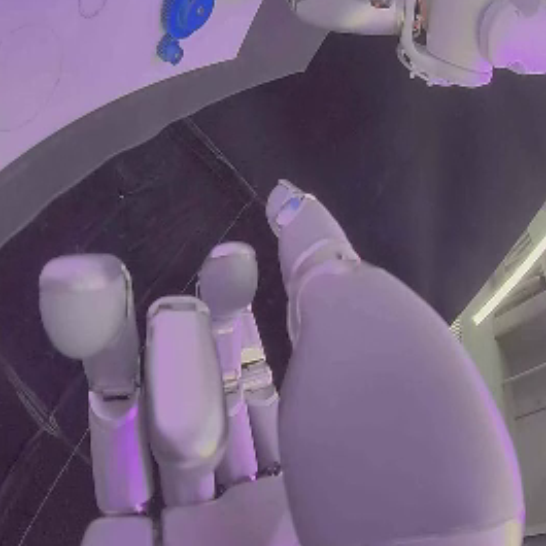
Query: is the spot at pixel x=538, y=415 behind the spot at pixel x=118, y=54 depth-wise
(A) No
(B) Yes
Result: B
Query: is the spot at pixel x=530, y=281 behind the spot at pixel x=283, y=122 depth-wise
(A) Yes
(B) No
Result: A
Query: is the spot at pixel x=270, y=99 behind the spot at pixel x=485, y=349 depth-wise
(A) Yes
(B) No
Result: B
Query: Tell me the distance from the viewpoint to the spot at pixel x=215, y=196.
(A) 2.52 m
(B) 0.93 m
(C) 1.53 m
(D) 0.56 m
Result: B
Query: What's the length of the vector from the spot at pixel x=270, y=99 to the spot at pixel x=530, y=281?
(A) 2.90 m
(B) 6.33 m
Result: A
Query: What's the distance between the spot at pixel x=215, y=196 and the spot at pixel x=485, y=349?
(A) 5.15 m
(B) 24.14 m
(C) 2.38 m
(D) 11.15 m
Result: C
